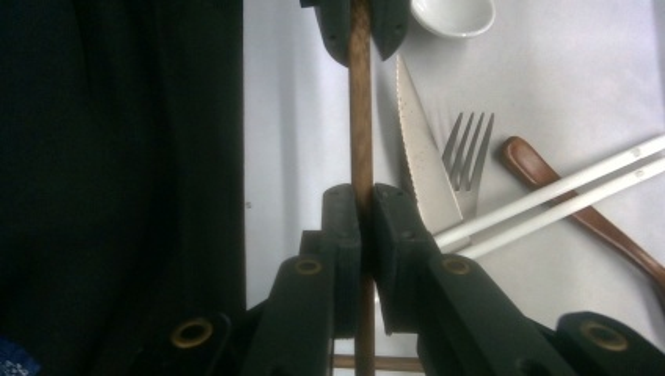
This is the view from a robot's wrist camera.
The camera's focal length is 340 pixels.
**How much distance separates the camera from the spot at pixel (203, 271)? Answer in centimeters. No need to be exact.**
I'd estimate 18 cm.

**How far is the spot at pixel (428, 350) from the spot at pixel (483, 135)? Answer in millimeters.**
Roughly 143 mm.

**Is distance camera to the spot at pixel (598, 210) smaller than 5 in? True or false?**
false

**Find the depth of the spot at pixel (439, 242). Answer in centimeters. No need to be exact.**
Estimated at 16 cm.

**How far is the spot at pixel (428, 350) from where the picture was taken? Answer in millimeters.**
It's 67 mm away.

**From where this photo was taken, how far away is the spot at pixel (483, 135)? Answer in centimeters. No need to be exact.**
Its depth is about 18 cm.

